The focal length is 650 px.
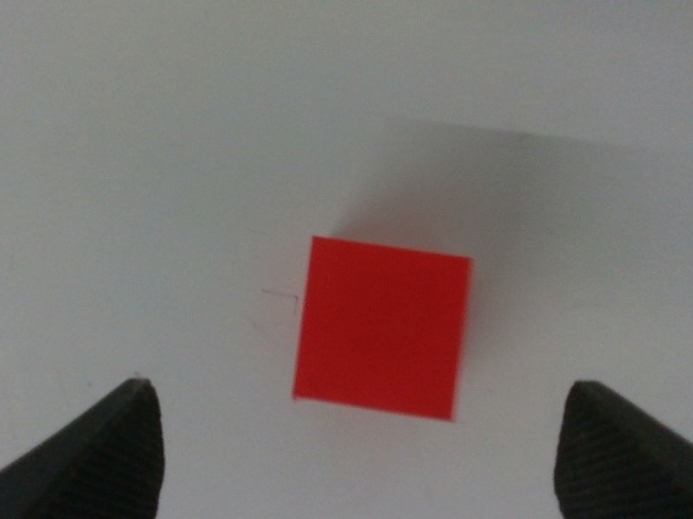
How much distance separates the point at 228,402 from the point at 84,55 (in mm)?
145

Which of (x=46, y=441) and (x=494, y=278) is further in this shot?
(x=494, y=278)

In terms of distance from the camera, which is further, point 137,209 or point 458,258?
point 137,209

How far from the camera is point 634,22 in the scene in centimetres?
24.3

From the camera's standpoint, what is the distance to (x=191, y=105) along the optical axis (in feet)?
0.81

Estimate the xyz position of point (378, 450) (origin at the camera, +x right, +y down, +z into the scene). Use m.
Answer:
(0.012, 0.072, 0.248)

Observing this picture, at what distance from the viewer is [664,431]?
0.324ft

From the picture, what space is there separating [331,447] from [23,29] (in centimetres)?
20.0

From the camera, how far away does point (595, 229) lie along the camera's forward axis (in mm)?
244

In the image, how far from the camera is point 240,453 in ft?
0.82

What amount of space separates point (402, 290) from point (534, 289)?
0.215 ft

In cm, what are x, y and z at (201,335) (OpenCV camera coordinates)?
(-5.6, 2.9, 25.0)

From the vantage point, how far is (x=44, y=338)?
0.25m

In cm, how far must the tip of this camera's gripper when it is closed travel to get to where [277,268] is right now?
13.6

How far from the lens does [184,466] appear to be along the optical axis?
0.823 ft

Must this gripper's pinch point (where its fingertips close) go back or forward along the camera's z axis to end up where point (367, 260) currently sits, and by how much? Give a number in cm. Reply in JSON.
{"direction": "forward", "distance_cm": 8.8}

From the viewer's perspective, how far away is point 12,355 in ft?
0.83

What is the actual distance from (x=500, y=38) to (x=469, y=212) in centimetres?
6.5

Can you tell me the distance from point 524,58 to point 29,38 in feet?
0.62

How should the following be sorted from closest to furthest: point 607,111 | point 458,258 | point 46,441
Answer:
point 46,441 → point 458,258 → point 607,111

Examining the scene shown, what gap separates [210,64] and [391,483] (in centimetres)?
17.3

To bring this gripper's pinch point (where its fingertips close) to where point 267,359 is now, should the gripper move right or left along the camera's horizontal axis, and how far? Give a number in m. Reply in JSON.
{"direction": "left", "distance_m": 0.032}

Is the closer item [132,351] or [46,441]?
[46,441]

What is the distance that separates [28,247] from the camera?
0.826 ft

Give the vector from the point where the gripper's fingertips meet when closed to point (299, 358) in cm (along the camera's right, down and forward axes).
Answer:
(-1.7, 0.0, 8.8)

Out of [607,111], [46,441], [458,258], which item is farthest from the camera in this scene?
[607,111]

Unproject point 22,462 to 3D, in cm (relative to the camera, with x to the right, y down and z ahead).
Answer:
(-4.2, 2.6, 8.4)
